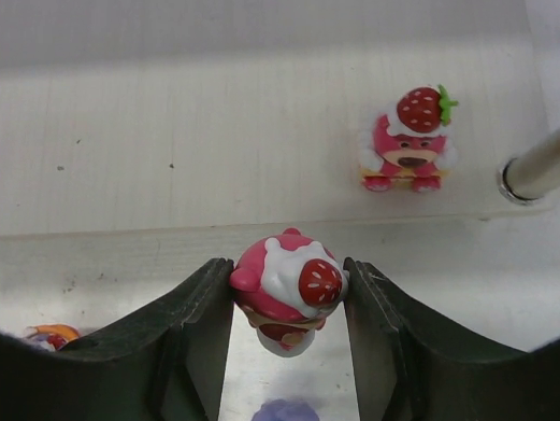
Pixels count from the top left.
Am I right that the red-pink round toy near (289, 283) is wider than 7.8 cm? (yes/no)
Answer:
no
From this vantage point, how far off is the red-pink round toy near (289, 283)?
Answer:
12.1 cm
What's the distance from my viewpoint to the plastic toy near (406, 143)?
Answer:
20.5 cm
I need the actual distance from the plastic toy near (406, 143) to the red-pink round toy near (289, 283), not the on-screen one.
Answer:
11.3 cm
